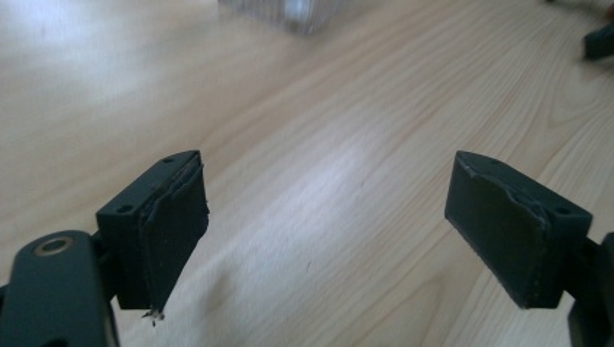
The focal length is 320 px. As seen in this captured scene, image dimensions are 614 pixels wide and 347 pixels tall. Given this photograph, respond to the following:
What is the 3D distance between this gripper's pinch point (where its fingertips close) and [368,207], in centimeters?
4.9

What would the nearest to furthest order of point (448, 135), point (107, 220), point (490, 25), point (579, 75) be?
1. point (107, 220)
2. point (448, 135)
3. point (579, 75)
4. point (490, 25)

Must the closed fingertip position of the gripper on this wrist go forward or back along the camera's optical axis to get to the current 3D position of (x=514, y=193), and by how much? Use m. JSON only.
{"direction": "back", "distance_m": 0.036}

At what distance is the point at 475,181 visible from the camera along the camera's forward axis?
0.287 ft

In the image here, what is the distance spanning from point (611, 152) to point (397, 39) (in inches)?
6.13

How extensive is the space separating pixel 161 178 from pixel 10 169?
0.379 ft

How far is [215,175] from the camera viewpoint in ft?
0.505

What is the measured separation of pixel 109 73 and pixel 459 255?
0.704 feet

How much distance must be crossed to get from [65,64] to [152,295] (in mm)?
180

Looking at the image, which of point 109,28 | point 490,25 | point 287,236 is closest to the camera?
point 287,236

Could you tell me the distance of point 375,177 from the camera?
0.164 m

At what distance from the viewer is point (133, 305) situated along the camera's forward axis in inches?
2.90

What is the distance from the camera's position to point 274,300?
0.412ft

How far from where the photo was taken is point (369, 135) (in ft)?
0.590

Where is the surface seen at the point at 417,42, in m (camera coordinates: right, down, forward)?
(0.084, -0.100, 0.237)

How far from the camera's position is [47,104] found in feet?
0.545

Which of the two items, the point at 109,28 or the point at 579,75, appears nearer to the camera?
the point at 109,28

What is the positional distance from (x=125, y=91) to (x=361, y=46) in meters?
0.157

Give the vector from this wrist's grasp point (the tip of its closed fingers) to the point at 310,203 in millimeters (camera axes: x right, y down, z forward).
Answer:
(-8, 12, 40)

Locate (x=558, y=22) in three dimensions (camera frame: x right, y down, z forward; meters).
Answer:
(0.226, -0.137, 0.281)

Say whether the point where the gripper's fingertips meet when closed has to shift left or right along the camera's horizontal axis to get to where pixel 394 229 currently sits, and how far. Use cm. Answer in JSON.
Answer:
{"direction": "right", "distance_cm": 3.1}

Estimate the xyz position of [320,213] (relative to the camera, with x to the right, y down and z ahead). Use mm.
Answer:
(6, 19, 149)

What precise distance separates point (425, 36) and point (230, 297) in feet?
0.757

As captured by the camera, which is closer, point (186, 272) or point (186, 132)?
point (186, 272)

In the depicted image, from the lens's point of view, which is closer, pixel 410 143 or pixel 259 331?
pixel 259 331

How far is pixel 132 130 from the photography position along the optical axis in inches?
6.43

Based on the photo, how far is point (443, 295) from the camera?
5.25 inches
